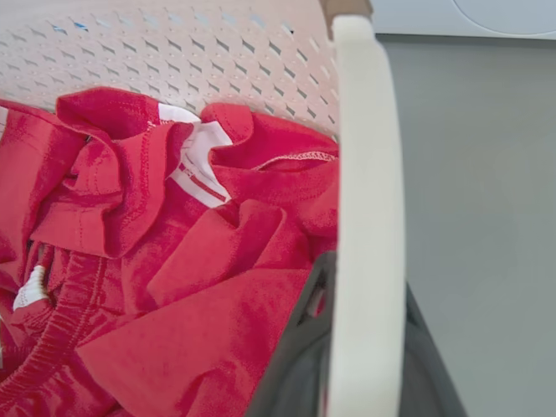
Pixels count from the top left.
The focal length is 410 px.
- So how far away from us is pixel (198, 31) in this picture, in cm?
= 16.7
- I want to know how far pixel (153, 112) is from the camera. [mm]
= 213
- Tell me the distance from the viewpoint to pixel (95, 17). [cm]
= 17.3
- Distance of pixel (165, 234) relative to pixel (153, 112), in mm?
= 60
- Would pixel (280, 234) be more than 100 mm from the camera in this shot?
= Yes
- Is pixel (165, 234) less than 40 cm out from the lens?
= Yes
